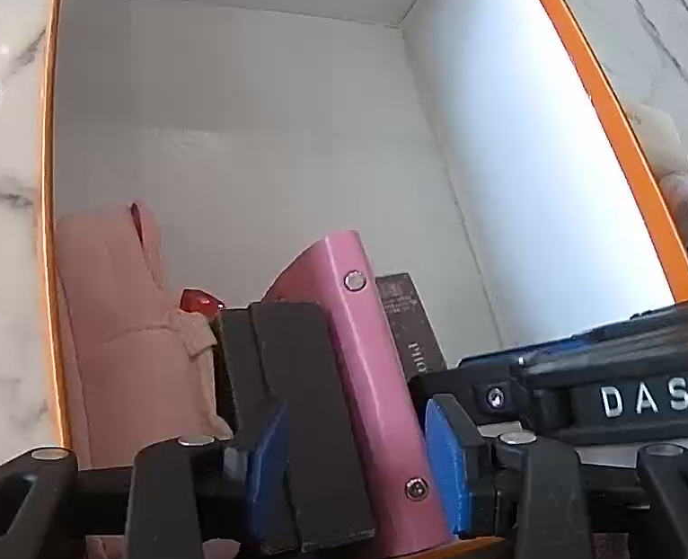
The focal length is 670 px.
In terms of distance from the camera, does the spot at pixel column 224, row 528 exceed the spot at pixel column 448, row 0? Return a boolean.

False

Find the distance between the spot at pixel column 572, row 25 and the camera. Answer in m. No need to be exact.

0.26

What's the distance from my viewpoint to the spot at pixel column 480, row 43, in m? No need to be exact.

0.32

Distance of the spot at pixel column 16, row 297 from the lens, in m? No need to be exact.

0.24

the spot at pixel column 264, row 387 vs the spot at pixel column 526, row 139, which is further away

spot at pixel column 526, row 139

